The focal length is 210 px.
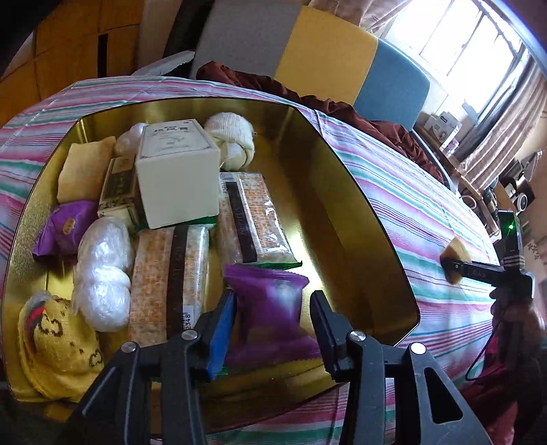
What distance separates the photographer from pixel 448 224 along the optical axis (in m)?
0.348

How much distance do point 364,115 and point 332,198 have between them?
887mm

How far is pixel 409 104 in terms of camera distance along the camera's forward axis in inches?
28.31

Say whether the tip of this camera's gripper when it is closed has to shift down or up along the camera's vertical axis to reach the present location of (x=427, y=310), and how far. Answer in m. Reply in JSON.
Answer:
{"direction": "down", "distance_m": 0.047}

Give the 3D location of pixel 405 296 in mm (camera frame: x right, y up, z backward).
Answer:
(97, -41, -127)

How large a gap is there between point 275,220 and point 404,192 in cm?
29.2

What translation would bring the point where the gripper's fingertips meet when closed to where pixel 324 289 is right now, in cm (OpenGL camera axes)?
(4.4, -0.6, -3.6)

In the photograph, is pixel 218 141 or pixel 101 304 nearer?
pixel 101 304

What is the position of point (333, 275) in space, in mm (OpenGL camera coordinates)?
(54, -31, -176)

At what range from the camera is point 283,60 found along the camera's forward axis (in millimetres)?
635

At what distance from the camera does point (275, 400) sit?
4.13 inches

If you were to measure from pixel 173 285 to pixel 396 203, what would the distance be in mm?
316

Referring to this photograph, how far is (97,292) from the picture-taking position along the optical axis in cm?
7.7

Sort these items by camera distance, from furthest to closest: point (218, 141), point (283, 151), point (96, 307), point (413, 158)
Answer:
point (413, 158) → point (283, 151) → point (218, 141) → point (96, 307)

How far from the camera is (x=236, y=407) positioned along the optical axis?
0.098m

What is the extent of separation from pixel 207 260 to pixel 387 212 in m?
0.241

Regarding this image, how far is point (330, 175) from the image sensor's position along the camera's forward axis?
0.640ft

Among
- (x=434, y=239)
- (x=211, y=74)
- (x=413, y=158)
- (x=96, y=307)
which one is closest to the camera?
(x=96, y=307)

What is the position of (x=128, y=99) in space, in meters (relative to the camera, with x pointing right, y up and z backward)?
(-0.258, 0.251, -0.247)

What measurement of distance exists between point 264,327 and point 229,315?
1.7cm

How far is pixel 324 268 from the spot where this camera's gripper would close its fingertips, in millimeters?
65

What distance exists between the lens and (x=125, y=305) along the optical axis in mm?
89

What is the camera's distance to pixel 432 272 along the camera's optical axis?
0.739ft

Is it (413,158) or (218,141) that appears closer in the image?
(218,141)

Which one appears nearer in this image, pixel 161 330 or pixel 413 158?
pixel 161 330

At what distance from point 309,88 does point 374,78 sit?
1.036 ft

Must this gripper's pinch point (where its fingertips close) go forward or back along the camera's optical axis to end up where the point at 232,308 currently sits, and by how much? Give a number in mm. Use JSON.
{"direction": "back", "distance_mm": 34}
